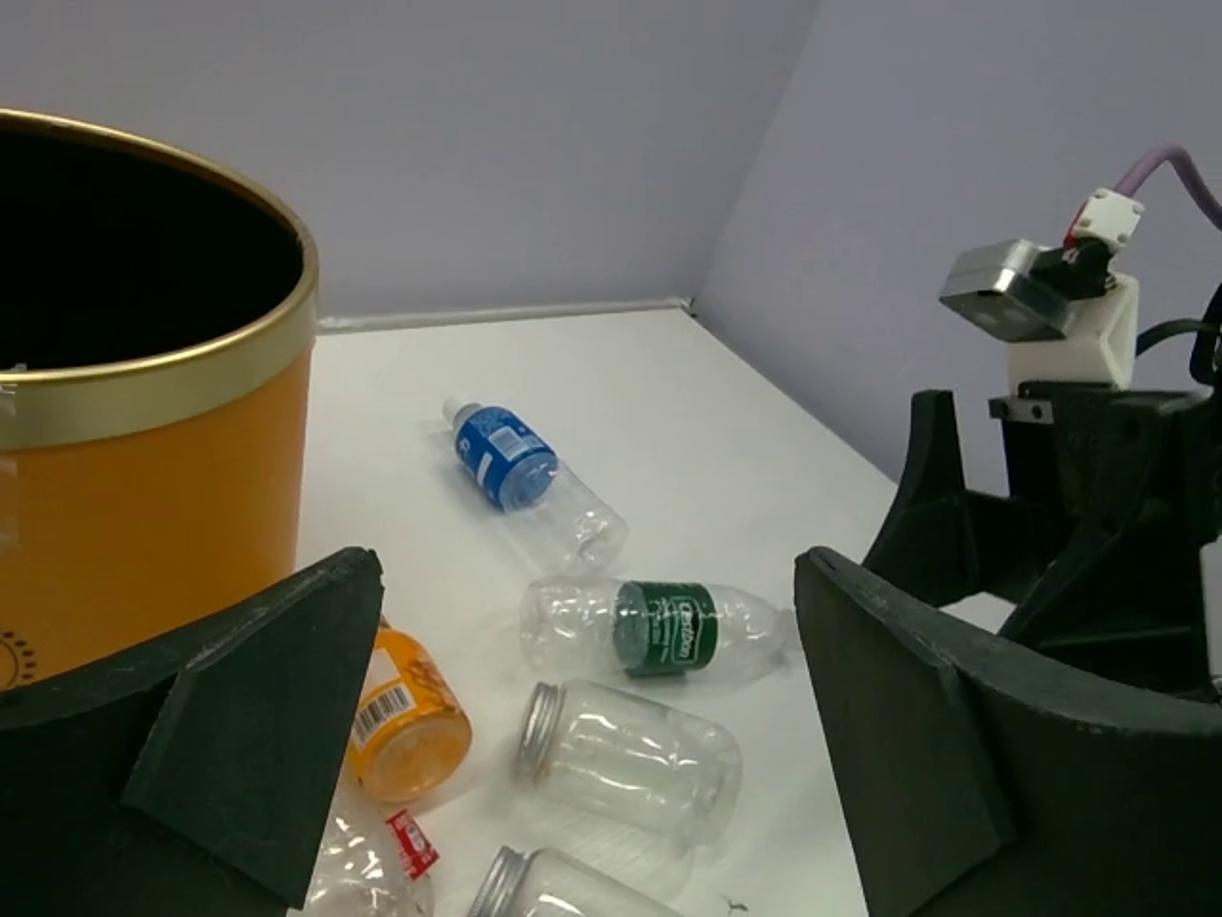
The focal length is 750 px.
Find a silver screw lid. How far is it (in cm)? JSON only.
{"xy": [545, 705], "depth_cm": 42.6}
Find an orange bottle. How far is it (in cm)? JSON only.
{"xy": [409, 740], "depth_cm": 38.1}
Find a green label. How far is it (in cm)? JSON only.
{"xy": [663, 619], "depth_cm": 51.1}
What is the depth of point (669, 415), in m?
0.841
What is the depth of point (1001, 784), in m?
0.069
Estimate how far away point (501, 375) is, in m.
0.799
